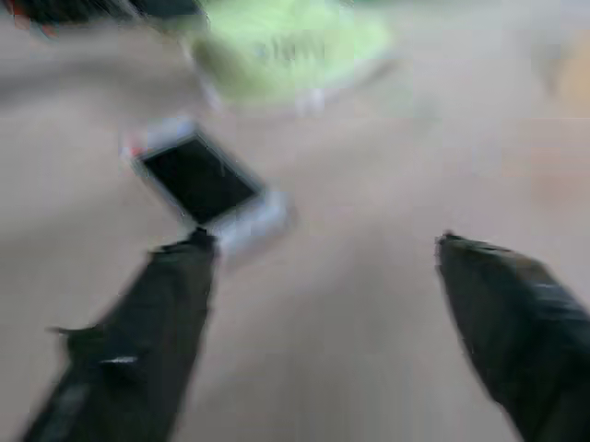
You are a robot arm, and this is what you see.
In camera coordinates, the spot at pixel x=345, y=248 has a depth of 0.197 m.
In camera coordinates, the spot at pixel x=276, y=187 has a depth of 0.229 m.
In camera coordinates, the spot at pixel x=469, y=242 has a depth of 0.091 m.
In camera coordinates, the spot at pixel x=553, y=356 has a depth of 0.058 m.
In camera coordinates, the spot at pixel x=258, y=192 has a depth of 0.220 m.
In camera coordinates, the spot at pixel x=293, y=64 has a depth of 0.280 m.
